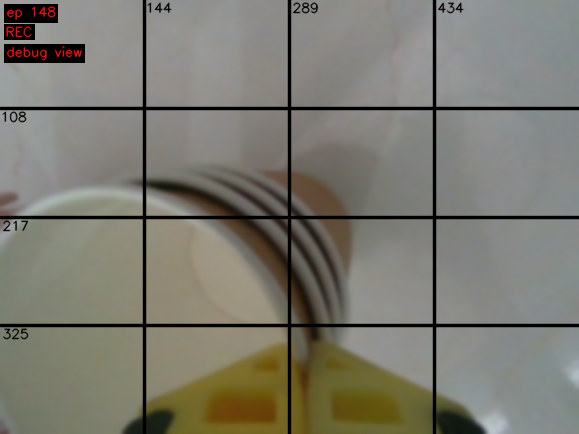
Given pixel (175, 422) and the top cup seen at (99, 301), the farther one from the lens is the top cup seen at (99, 301).
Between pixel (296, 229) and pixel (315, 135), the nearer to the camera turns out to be pixel (296, 229).
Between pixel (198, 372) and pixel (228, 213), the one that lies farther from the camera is pixel (198, 372).
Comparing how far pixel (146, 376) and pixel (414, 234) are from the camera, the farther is pixel (414, 234).
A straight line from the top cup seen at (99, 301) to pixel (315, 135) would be 124 millimetres long.
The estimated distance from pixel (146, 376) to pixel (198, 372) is 19 millimetres.
